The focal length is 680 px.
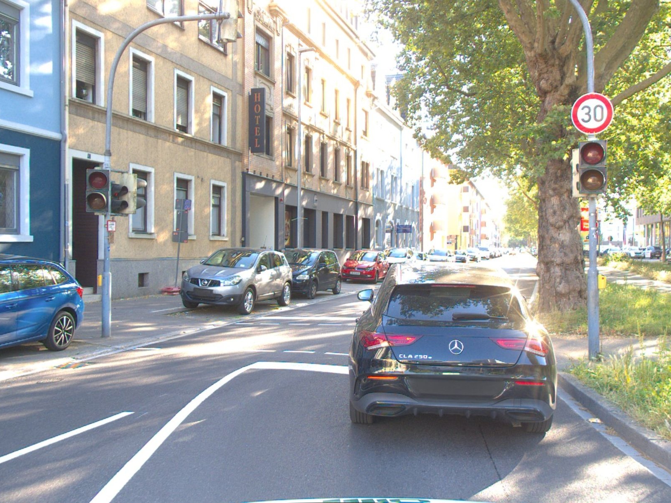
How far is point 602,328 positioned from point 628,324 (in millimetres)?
472

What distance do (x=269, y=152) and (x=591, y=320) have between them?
19193mm

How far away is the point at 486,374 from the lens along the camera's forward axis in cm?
508

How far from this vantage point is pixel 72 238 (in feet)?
58.0

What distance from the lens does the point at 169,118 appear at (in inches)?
871

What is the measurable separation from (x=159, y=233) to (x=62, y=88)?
18.6ft

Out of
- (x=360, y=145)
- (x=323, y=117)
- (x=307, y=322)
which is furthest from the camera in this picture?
(x=360, y=145)

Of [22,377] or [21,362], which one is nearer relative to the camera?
[22,377]

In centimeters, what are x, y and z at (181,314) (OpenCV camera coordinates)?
(-382, 149, 1687)

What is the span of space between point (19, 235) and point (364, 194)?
30.8 meters

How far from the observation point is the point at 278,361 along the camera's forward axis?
31.4 ft

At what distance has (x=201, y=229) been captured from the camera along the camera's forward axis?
24.2 m

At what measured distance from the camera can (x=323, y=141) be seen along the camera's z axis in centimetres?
3725

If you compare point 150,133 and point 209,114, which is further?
point 209,114

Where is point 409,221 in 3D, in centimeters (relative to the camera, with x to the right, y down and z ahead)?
(663, -255, 6104)

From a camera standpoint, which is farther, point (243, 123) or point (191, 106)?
point (243, 123)

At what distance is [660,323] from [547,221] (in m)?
3.38

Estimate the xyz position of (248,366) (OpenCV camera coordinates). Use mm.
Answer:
(-1183, 1499, 9282)

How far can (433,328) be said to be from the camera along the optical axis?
5263 millimetres

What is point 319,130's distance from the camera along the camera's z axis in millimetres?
36393

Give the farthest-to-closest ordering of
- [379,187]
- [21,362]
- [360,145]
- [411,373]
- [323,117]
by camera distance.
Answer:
[379,187], [360,145], [323,117], [21,362], [411,373]

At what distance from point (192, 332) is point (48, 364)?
13.3 feet

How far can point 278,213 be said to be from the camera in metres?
30.6
